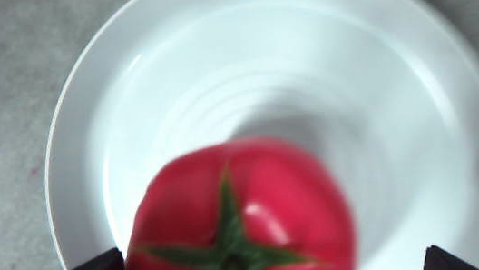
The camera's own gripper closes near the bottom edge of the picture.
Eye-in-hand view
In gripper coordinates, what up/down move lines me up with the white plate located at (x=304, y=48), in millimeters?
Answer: up: 54 millimeters
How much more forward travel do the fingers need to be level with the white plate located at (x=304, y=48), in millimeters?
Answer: roughly 70 millimeters
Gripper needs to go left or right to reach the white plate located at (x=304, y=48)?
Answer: right
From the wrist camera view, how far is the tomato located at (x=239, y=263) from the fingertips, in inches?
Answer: roughly 1.1 inches
